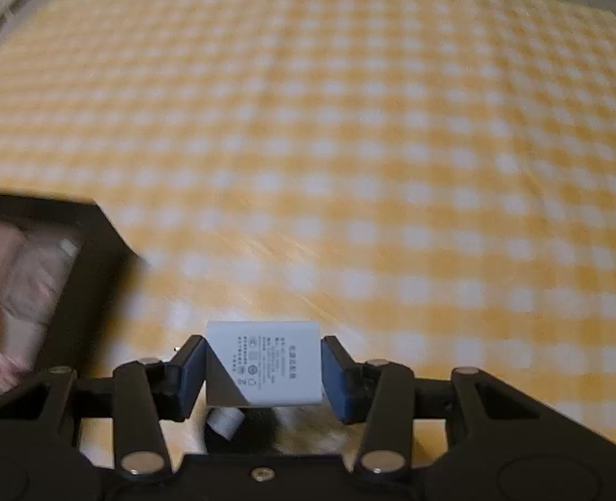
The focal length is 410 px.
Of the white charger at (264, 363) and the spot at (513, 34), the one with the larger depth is the spot at (513, 34).
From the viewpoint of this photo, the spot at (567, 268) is 264 mm away.
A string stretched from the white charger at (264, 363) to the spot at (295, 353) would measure 11 mm.
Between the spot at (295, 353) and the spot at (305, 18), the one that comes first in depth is the spot at (295, 353).
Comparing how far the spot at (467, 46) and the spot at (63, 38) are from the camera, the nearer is the spot at (467, 46).
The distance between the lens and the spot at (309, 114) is 355 mm.
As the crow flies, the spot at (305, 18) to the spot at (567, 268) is 387 mm.
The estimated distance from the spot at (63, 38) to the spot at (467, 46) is 559 mm.
